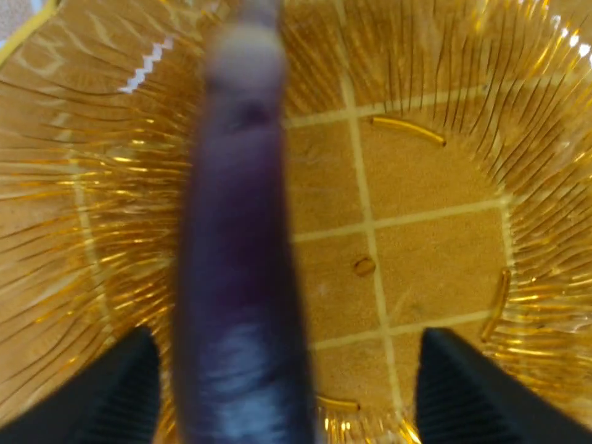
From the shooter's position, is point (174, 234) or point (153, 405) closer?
point (153, 405)

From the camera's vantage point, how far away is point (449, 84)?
0.623ft

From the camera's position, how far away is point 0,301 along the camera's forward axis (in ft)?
0.592

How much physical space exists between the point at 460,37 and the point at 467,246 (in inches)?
2.75

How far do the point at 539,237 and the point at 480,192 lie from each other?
0.087 feet

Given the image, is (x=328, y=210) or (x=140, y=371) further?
(x=328, y=210)

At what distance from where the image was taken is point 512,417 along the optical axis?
8.1cm

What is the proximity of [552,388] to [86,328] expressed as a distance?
0.531ft

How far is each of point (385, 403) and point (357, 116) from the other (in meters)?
0.100

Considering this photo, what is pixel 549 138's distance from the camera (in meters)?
0.194

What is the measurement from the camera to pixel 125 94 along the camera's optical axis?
0.174 m

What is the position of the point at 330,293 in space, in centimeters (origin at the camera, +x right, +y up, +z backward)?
(1.2, -2.5, -19.2)

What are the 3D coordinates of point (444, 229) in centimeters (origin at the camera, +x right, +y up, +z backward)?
(5.1, -0.3, -19.4)

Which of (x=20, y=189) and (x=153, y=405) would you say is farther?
(x=20, y=189)

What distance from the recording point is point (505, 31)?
187mm

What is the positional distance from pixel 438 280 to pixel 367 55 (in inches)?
3.16

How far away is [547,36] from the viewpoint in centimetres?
18.8

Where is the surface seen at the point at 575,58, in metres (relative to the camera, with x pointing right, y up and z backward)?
(0.092, 0.054, -0.189)

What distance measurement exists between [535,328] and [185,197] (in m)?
0.130

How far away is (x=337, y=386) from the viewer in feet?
0.635

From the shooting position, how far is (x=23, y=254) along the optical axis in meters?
0.178
